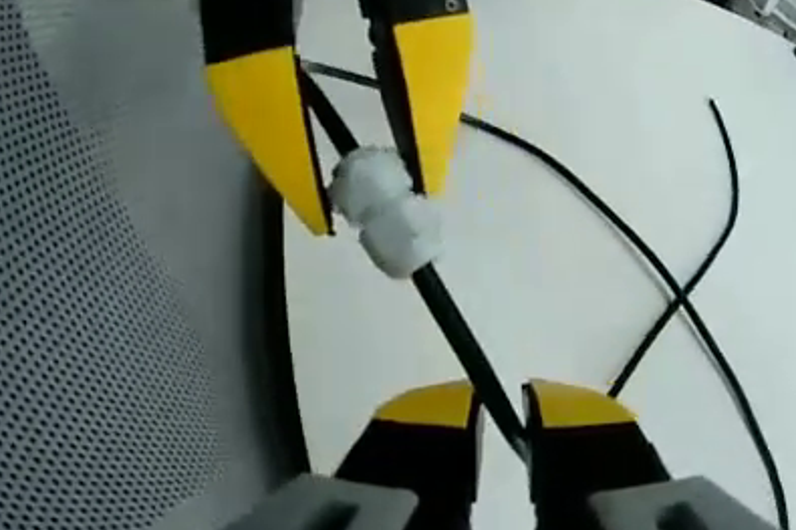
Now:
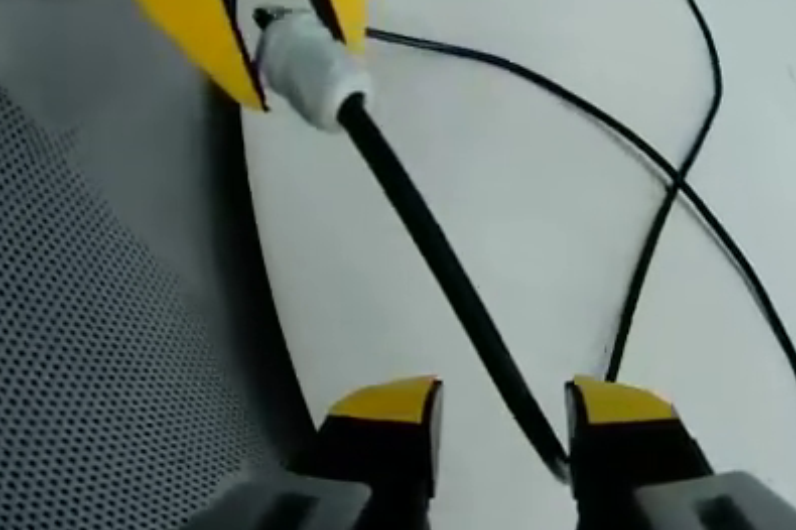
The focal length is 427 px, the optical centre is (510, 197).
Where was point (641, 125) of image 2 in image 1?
[657, 243]
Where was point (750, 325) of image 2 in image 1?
[732, 435]
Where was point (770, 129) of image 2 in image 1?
[776, 253]
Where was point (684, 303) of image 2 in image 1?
[673, 410]
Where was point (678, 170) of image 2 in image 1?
[682, 287]
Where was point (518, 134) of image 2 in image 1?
[545, 239]
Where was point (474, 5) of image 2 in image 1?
[520, 107]
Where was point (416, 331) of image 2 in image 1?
hidden
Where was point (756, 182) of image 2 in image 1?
[756, 303]
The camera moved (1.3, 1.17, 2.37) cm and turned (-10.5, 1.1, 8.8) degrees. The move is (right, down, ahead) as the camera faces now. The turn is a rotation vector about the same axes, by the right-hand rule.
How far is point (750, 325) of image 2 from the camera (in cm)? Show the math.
Match in image 1: (732, 435)
Lens distortion: too large to triangulate
Depth by eye ~ 25.6 cm
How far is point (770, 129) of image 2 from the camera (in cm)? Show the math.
Match in image 1: (776, 253)
Lens distortion: too large to triangulate
Depth by eye ~ 36.4 cm
